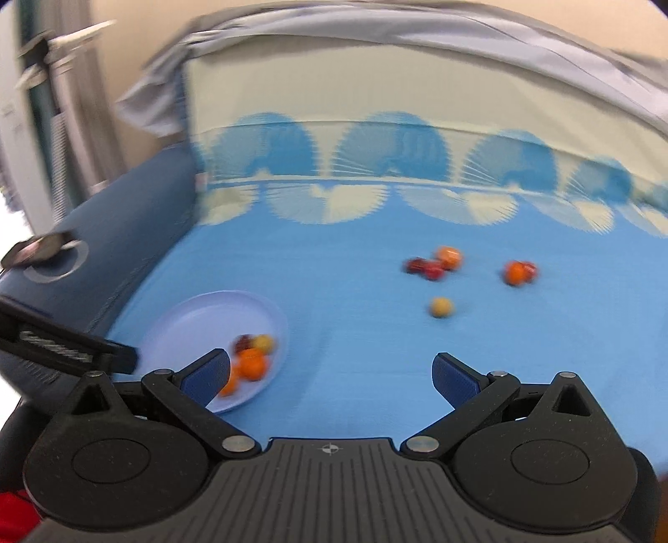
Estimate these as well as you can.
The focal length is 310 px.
1. Tell me how far into the scene the lone orange fruit near (518,272) sits, measured from the camera.
0.408 m
2. Is the pale yellow ball near (441,307) located more distant from the camera compared to the spot at pixel (504,159)?
No
3. Length of the straight line joining the spot at pixel (359,191) and the pale yellow ball near (441,307)?
0.377 m
4. Calculate the distance from the lone orange fruit near (518,272) to the spot at pixel (504,159).
0.362 m
5. Can you measure the spot at pixel (408,26) to the spot at pixel (288,73)?
0.289 m
6. If I'm looking through this camera, how far away is the spot at pixel (359,191)?
0.671 m
7. From the camera, how far is the spot at pixel (484,214)?
0.576 m
8. Compared with the spot at pixel (288,73), is the spot at pixel (408,26) farther from the camera?
No
